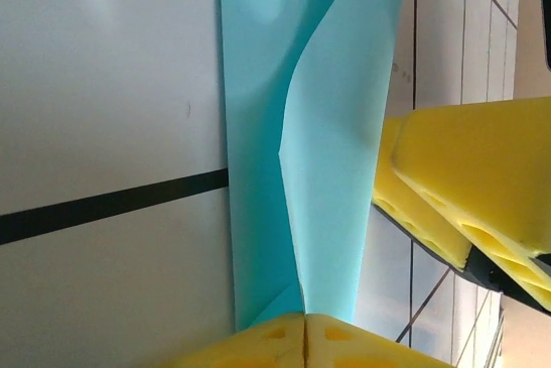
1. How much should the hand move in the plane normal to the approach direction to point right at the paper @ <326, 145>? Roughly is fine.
The alignment correction needed for the paper @ <326, 145> in the gripper frame is 0.01 metres right and 0.04 metres up.
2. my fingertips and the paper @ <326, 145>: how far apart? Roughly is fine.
From the end effector fingertips to the paper @ <326, 145> it is 0.05 metres.
